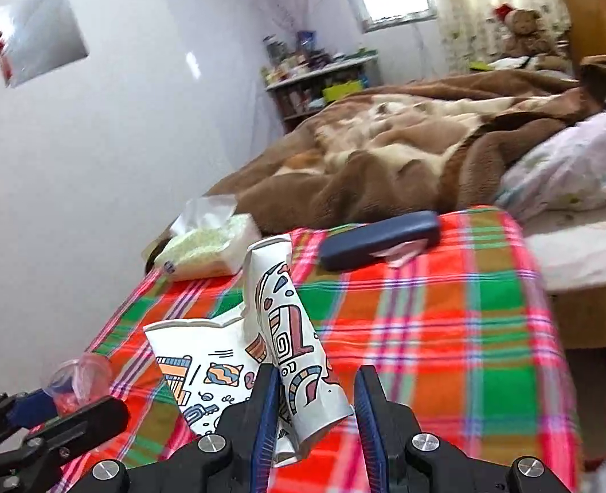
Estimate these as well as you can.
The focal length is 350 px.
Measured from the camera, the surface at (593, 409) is 43.6 cm away.
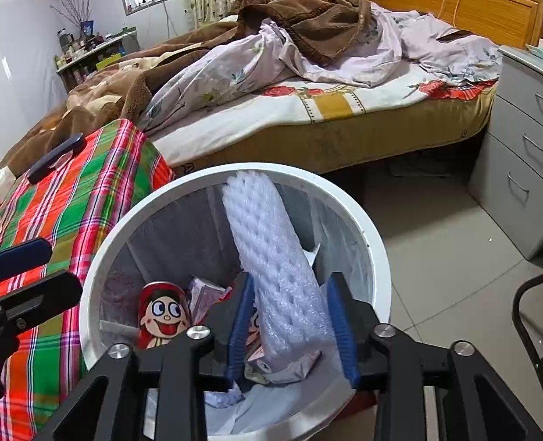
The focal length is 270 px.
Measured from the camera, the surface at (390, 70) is 65.4 cm away.
